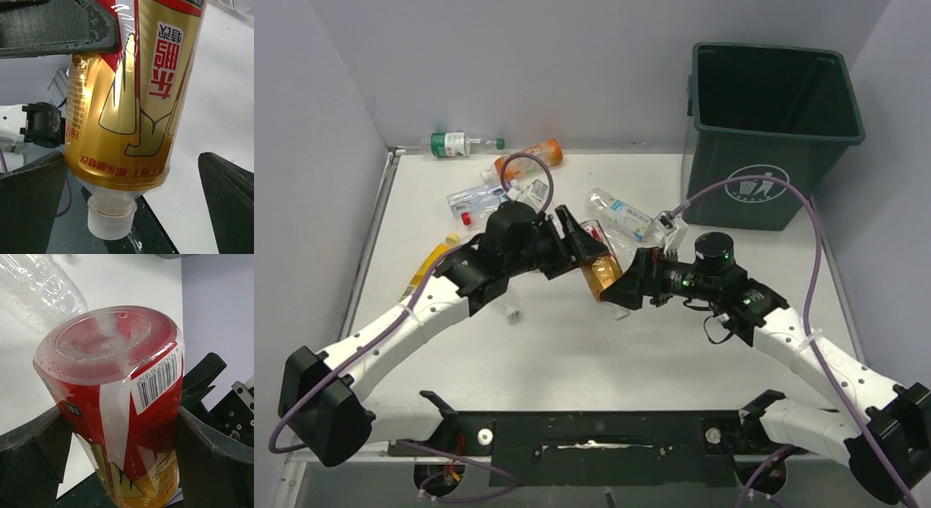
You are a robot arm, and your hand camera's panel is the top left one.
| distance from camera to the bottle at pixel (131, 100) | 10.4 cm |
